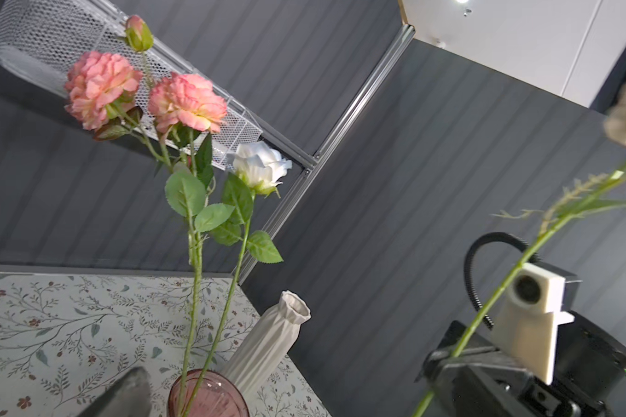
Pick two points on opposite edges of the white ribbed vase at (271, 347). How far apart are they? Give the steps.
Physical size ≈ 7.7 cm
Edges: (249, 332), (283, 356)
Size in the image = √((283 − 249)² + (356 − 332)²) = 42 px
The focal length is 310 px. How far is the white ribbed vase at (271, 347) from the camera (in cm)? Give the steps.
Distance from the camera = focal length × physical size ÷ size in the image = 310 × 7.7 ÷ 42 = 56.8 cm
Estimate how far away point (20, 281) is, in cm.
55.0
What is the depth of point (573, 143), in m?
0.702
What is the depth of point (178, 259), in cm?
88.5
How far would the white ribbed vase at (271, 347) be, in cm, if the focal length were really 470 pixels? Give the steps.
Distance from the camera = focal length × physical size ÷ size in the image = 470 × 7.7 ÷ 42 = 86.2 cm
